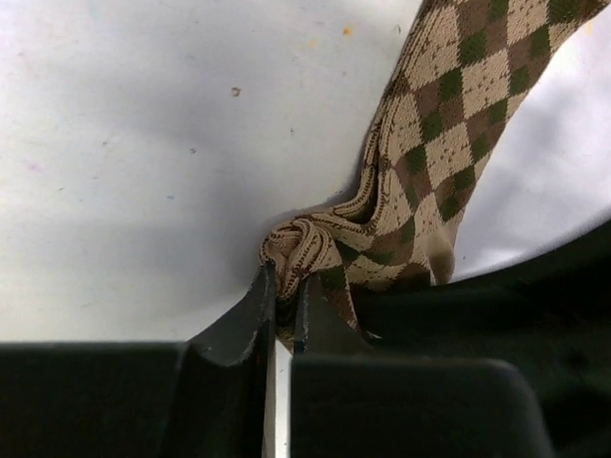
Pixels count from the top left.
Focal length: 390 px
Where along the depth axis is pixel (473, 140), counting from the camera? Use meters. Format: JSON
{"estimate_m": 0.173}

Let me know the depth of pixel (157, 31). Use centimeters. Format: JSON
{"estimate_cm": 10.4}

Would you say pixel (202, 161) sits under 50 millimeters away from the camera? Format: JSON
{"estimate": false}

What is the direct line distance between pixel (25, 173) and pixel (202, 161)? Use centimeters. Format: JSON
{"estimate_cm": 4.8}

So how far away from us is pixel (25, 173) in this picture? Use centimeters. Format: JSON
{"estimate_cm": 10.6}

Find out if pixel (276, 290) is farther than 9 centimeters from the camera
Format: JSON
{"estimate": true}

